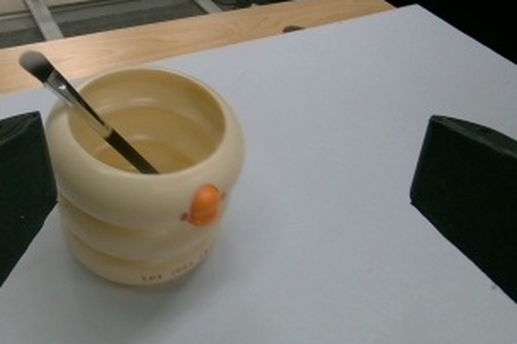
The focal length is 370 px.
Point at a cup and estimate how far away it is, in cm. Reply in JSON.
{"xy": [138, 218], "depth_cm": 16.1}
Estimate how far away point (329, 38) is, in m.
0.48
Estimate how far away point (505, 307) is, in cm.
26.0
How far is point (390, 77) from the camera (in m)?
0.44
